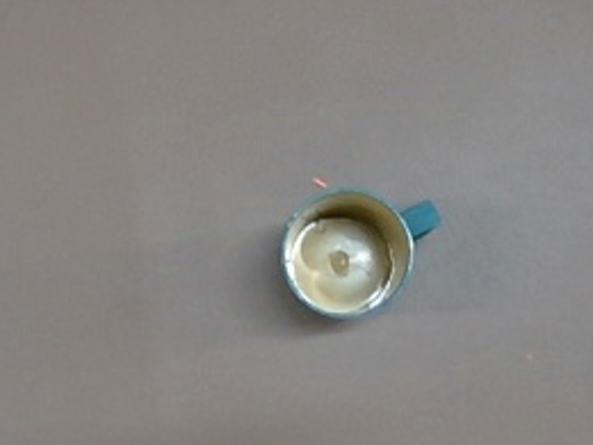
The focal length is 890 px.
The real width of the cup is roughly 0.09m.
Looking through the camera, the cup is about 0.62m away.
